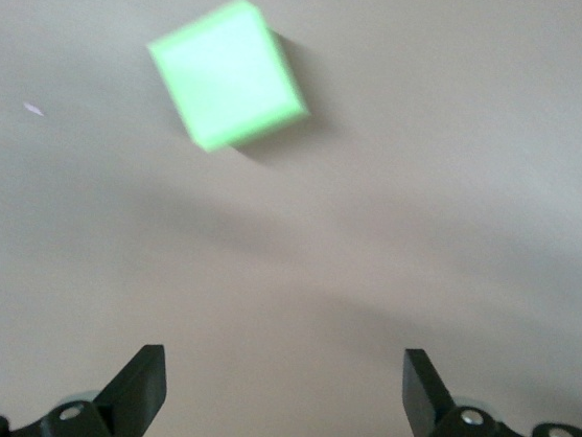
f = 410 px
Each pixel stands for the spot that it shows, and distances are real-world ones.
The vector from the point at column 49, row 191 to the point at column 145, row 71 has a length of 0.118 m.
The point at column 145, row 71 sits 0.287 m from the camera.
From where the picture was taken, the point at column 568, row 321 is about 0.279 m away.
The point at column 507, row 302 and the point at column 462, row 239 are 0.057 m apart.
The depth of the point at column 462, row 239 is 0.279 m.
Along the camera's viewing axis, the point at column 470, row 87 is 0.261 m out.
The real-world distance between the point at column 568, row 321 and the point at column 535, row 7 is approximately 0.215 m.
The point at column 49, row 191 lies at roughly 0.313 m from the camera.
